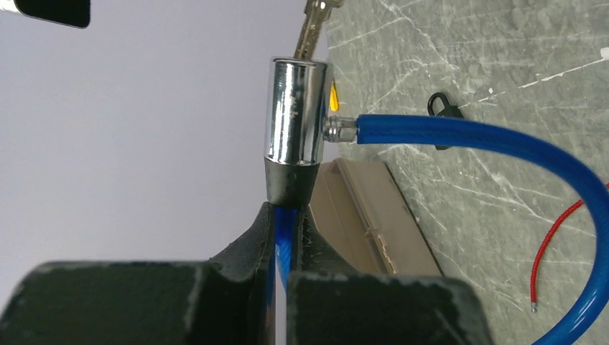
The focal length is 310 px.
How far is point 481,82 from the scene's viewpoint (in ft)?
1.436

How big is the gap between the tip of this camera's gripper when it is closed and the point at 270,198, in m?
0.021

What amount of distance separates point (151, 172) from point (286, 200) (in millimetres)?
632

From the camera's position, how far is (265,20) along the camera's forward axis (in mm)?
792

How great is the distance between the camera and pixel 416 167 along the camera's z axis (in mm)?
574

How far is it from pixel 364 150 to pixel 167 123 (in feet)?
1.483

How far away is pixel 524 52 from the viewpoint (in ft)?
1.248

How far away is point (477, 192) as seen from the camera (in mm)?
458

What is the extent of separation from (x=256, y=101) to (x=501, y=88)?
52.8 centimetres

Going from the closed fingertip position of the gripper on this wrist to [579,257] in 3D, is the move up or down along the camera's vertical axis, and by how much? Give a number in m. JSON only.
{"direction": "down", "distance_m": 0.076}

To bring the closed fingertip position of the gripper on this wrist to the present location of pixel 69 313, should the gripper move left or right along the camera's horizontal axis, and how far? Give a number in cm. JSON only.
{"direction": "left", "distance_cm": 1.8}

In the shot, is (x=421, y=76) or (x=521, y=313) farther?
(x=421, y=76)

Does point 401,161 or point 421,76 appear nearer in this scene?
point 421,76

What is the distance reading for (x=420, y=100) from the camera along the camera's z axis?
0.550 meters

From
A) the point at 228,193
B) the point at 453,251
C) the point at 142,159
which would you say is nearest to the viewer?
the point at 453,251

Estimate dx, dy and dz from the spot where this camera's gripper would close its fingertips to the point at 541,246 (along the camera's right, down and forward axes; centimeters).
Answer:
(29.8, 7.1, 22.7)

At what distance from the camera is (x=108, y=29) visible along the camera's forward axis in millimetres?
654

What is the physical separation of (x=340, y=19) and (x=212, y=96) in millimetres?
375

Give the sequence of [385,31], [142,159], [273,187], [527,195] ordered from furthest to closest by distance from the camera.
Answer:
[142,159] → [385,31] → [527,195] → [273,187]

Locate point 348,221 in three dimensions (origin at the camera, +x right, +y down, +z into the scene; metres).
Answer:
(0.080, 0.084, 0.554)

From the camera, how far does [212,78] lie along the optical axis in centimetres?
73.2

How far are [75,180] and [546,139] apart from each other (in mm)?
794

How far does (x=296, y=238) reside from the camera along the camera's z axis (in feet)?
0.326

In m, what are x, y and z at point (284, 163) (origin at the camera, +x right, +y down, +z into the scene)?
(-0.007, -0.004, 0.122)

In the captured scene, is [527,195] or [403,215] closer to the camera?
[527,195]

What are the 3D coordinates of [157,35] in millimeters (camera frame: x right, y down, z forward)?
(-329, -312, 691)

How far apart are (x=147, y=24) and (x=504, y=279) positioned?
0.831 meters
